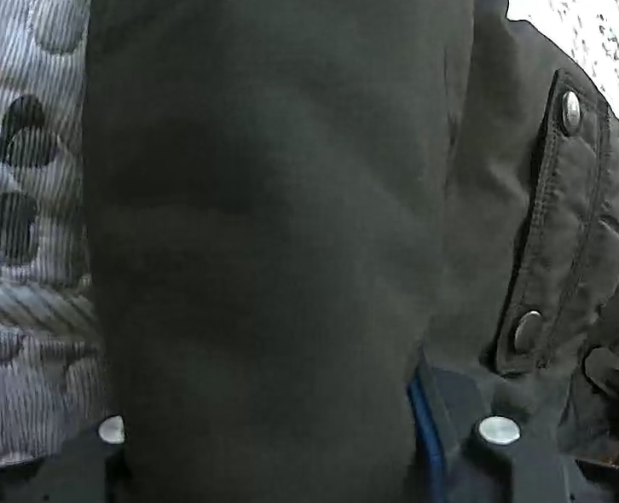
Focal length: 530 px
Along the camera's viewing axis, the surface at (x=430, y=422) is 9.0 cm out.
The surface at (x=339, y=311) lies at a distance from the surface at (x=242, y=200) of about 2.5 cm.
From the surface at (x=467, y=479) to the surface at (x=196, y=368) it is 4.8 cm.
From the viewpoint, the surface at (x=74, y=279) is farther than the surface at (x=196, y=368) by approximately 5.0 cm.
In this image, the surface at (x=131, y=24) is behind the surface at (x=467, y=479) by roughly 2.2 cm.
